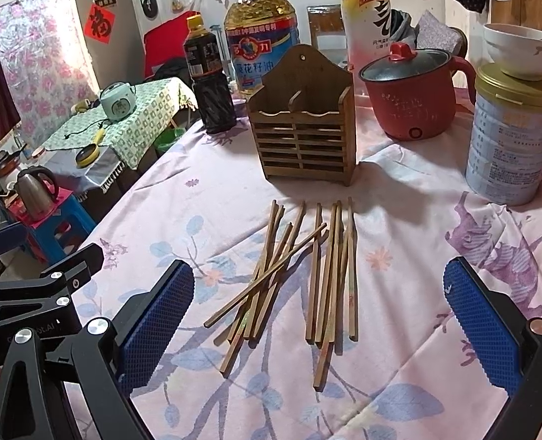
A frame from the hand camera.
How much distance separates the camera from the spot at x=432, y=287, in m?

0.295 m

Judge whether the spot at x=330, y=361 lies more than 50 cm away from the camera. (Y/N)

N

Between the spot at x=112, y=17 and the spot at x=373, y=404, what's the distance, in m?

3.393 m

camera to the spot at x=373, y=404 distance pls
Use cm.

22.7 cm

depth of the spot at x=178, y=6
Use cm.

248.2 cm

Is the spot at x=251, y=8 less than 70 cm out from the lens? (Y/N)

Y

